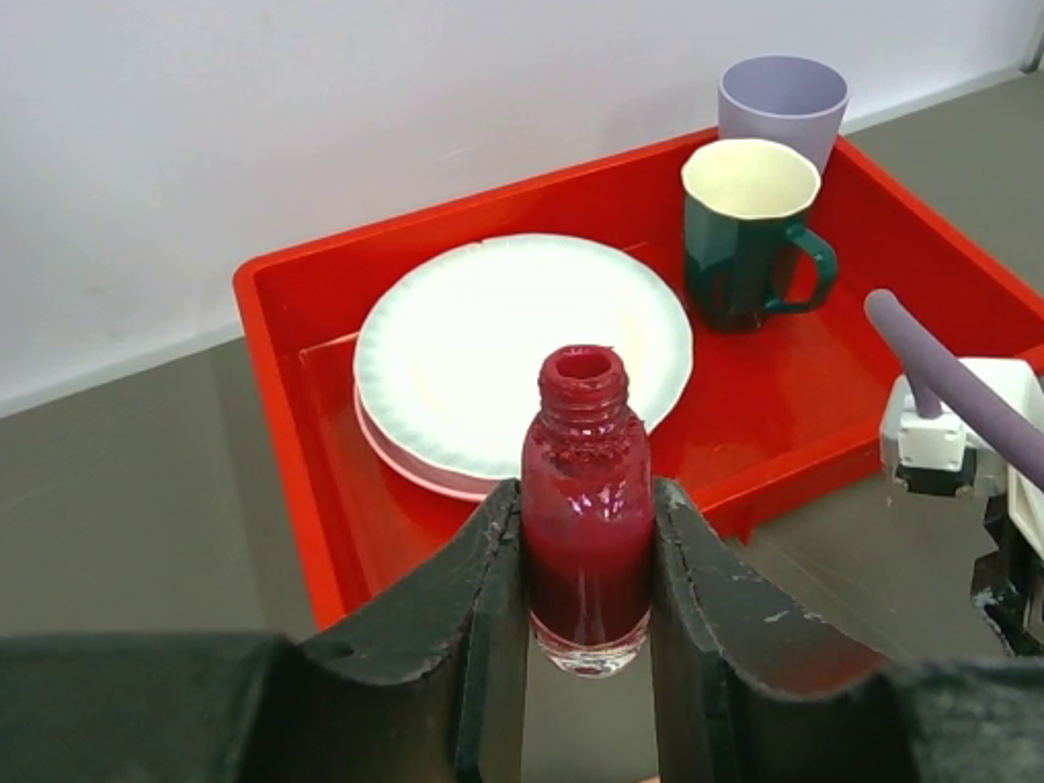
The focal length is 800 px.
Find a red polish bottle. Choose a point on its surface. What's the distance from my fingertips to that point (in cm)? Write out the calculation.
Where the fingertips would meet: at (589, 500), depth ≈ 14.9 cm
Red polish bottle: at (585, 468), depth ≈ 11.2 cm
Ahead = object depth − fingertip depth = 11.2 − 14.9 = -3.7 cm
Right of the fingertips ≈ -0.1 cm
Down from the fingertips ≈ -0.9 cm
Distance = √(ahead² + right² + down²) = √((-3.7)² + (-0.1)² + (-0.9)²) = 3.8 cm
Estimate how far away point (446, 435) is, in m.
0.465
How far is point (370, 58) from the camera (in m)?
0.531
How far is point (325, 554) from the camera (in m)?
0.377
